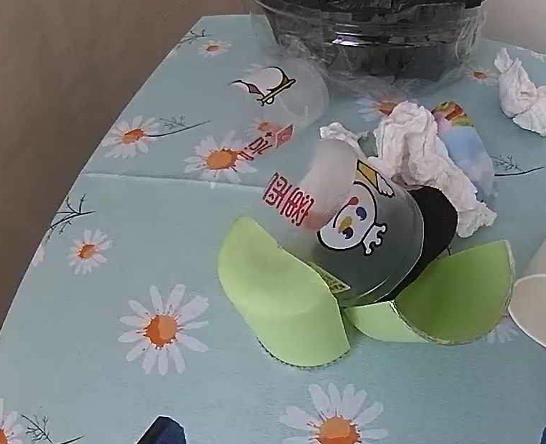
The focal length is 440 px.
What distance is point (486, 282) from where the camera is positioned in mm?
204

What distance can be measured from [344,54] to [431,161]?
12.9 cm

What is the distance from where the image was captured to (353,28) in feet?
1.067

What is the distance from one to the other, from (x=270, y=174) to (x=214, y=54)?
0.221 m

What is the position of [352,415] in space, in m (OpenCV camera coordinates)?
(0.044, 0.110, 0.232)

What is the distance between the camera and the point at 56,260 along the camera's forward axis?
33.2 cm

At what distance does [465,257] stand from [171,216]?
0.218 metres

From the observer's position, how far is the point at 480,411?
220mm

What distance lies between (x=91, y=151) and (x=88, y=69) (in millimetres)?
139

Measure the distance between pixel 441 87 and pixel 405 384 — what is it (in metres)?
0.300

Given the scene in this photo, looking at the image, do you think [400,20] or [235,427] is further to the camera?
[400,20]

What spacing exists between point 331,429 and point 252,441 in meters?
0.046

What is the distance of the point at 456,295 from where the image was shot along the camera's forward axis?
0.712 feet

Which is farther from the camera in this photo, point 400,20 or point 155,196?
point 155,196

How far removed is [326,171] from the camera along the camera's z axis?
320 mm

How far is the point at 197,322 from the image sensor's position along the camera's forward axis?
0.282 metres

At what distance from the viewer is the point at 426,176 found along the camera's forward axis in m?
0.282

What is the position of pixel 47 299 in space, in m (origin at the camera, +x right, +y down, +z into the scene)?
(-0.180, 0.051, 0.310)

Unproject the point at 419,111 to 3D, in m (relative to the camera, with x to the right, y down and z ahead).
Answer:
(0.101, -0.082, 0.297)

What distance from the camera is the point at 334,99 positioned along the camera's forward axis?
410 mm

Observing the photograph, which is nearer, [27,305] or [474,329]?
[474,329]

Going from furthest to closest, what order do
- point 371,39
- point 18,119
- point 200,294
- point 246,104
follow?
point 18,119 → point 246,104 → point 371,39 → point 200,294

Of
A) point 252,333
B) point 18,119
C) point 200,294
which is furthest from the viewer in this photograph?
point 18,119
